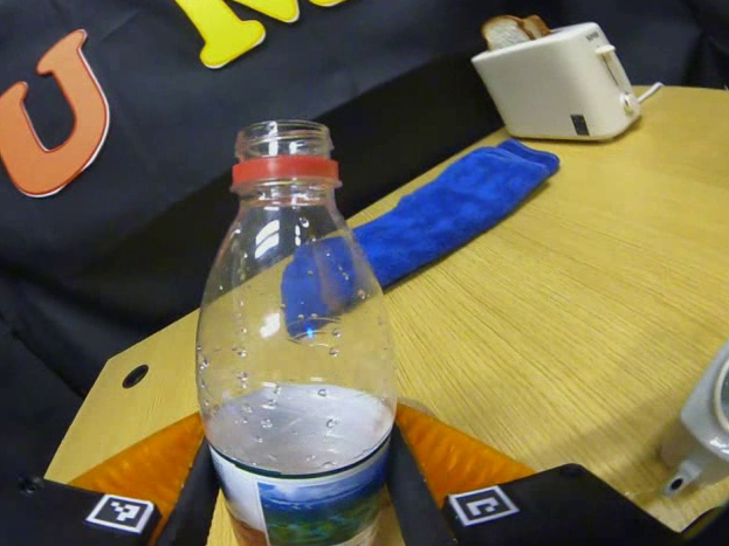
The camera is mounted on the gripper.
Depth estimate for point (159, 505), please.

65mm.

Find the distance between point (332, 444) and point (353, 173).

478mm.

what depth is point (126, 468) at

77mm.

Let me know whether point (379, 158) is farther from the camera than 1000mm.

No.

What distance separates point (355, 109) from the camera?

468mm.

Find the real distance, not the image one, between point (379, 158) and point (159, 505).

523mm.

